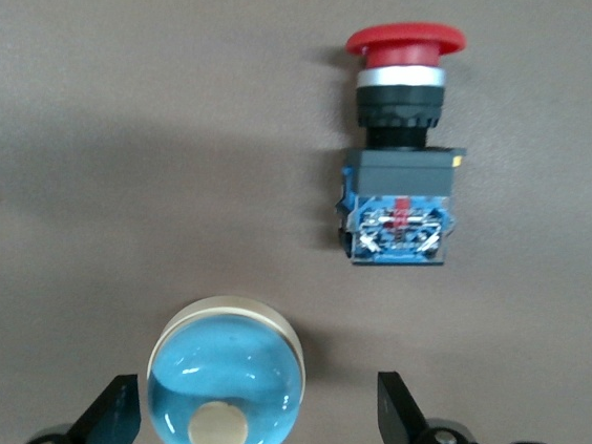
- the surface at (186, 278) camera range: 166 millimeters
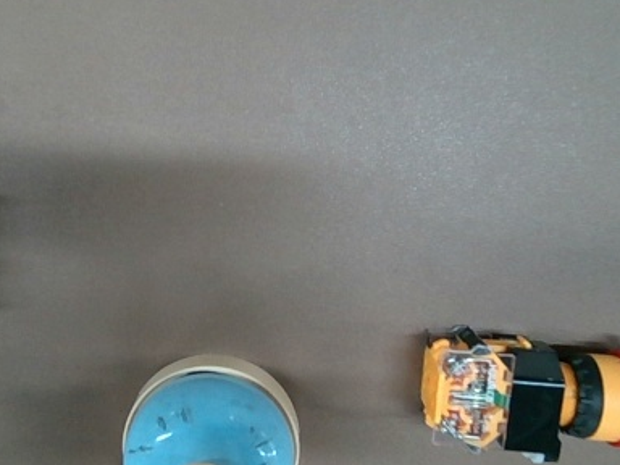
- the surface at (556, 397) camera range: 204 millimeters
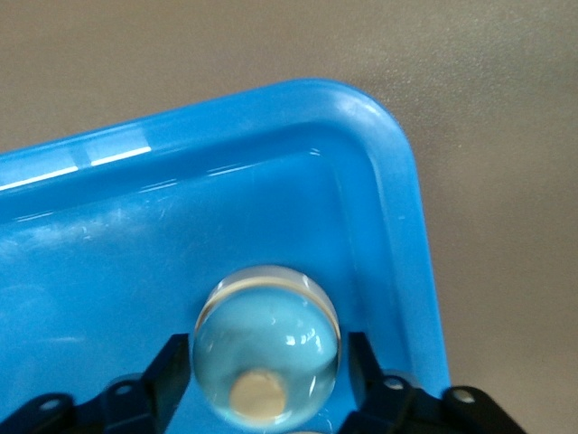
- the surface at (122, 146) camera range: 114 millimeters
